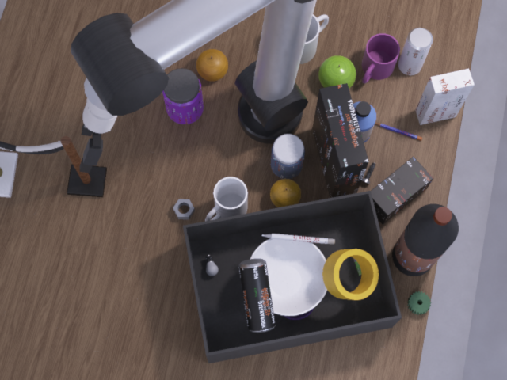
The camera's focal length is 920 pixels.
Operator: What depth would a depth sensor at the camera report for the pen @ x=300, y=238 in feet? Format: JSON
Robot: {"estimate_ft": 6.0}
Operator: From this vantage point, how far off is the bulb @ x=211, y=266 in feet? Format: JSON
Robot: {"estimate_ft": 6.2}
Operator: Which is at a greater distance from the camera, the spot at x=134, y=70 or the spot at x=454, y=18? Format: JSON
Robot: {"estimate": "spot at x=454, y=18"}
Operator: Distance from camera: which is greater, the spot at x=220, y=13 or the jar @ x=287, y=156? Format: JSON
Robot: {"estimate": "jar @ x=287, y=156"}
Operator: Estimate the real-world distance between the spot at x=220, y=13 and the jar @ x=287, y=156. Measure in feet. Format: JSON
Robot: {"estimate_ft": 1.8}
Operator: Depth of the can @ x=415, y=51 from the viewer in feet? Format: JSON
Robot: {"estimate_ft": 6.3}
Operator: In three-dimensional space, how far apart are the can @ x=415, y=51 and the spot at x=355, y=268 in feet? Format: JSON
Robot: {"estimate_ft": 1.6}
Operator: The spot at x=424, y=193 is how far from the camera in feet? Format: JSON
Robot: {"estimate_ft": 6.4}
